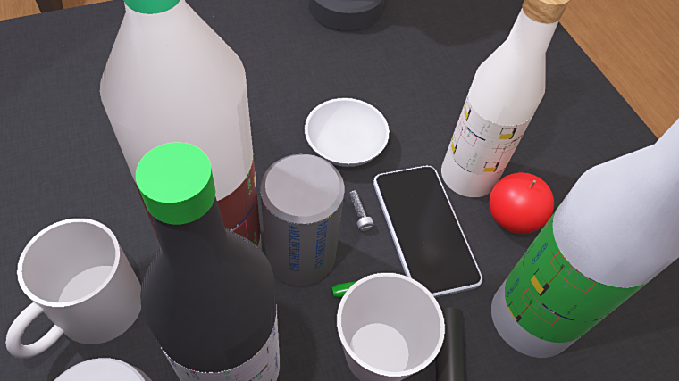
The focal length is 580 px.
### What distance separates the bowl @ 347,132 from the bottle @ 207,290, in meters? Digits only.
0.375

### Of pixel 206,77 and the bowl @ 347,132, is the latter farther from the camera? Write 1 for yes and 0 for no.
1

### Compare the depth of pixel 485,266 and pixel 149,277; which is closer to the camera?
pixel 149,277

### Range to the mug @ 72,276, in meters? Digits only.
0.514

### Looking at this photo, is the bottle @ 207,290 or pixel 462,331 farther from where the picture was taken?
pixel 462,331

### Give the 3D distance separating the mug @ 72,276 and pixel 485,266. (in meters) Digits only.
0.384

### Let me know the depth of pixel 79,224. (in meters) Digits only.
0.462

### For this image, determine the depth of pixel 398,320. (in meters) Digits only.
0.500

